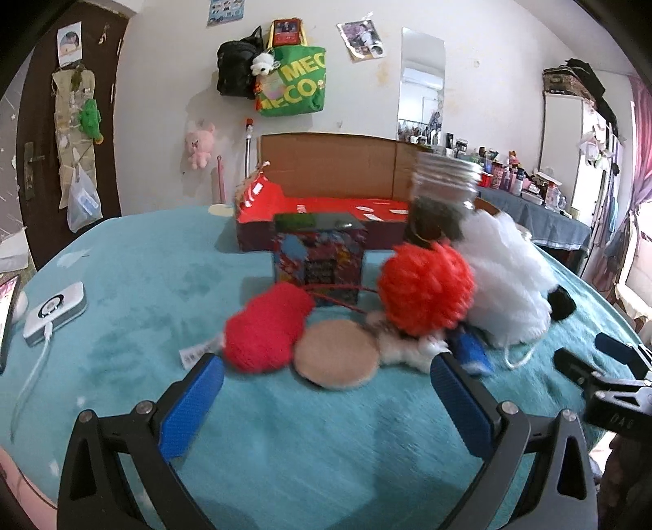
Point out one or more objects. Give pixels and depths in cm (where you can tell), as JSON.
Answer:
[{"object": "orange-red mesh puff", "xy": [426, 285]}, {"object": "colourful small box", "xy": [320, 253], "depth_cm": 17.5}, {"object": "blue sponge", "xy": [473, 351], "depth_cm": 13.7}, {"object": "cable", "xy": [47, 334]}, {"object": "white mesh puff", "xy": [509, 277]}, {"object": "teal blanket", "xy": [285, 428], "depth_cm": 11.1}]

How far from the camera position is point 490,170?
1122 millimetres

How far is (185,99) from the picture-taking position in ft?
3.10

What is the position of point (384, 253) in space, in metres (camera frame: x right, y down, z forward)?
(0.069, -0.035, 0.294)

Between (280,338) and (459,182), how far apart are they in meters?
0.17

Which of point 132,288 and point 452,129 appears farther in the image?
point 452,129

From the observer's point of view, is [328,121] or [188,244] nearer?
[188,244]

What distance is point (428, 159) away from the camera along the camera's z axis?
163mm

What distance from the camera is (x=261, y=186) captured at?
41.6cm

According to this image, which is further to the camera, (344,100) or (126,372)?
(344,100)

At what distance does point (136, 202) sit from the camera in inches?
47.43

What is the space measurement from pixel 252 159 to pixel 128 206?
912 millimetres

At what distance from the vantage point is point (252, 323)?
5.47 inches

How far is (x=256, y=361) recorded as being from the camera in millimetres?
130

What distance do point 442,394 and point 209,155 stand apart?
1.42m

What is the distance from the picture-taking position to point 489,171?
1.13 metres

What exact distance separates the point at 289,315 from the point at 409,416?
0.10 meters

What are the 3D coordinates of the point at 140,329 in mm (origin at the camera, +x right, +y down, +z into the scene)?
(-149, 37, 157)
